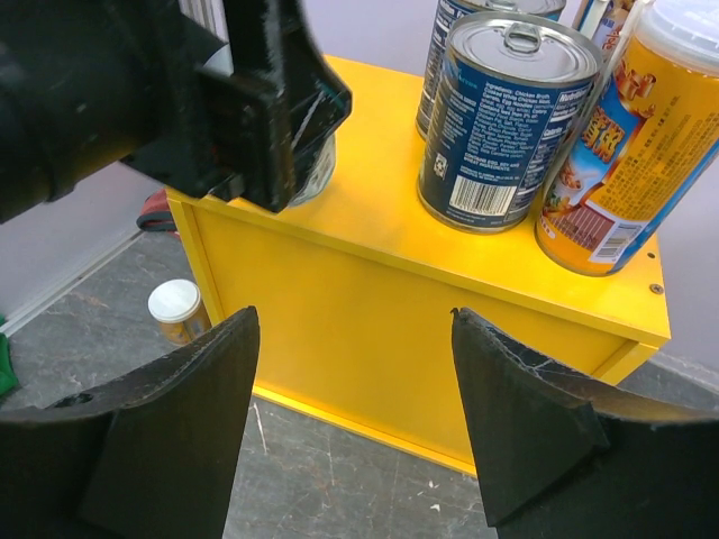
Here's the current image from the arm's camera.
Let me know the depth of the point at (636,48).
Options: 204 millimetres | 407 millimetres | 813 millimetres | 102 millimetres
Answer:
204 millimetres
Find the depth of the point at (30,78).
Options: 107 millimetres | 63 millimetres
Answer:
107 millimetres
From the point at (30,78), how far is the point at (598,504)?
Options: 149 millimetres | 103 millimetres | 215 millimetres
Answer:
149 millimetres
